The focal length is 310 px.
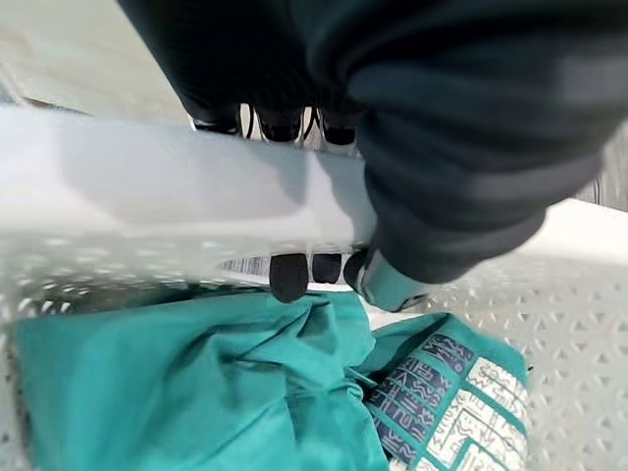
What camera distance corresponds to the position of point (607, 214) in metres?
0.119

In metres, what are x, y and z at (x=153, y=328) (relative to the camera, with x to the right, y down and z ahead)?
(-0.068, 0.031, 0.127)

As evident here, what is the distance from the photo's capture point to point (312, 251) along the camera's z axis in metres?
0.098

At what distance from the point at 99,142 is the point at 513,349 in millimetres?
254

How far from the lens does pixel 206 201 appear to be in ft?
0.233

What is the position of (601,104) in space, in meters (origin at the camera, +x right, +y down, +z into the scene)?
(0.035, -0.019, 0.038)

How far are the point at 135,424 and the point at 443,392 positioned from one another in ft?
0.539

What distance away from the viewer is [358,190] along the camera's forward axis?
81 mm

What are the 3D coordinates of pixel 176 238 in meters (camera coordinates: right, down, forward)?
(-0.035, -0.004, 0.075)

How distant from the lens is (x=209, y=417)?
124mm

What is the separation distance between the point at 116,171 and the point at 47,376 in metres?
0.091

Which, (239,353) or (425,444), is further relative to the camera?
(425,444)

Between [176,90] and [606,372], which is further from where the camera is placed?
[606,372]

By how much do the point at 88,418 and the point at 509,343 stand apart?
0.246 metres

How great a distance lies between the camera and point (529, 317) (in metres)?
0.214

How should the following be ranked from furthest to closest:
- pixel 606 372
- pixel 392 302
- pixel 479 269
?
pixel 606 372
pixel 479 269
pixel 392 302

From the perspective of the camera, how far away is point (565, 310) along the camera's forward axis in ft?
0.632

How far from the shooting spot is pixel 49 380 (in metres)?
0.107

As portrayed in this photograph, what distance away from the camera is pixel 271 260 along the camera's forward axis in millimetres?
105

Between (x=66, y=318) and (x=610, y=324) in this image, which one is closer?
(x=66, y=318)

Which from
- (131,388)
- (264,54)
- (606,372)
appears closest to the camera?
(264,54)

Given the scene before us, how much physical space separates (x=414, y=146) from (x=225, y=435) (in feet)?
0.414

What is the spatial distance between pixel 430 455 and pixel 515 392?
7.3cm
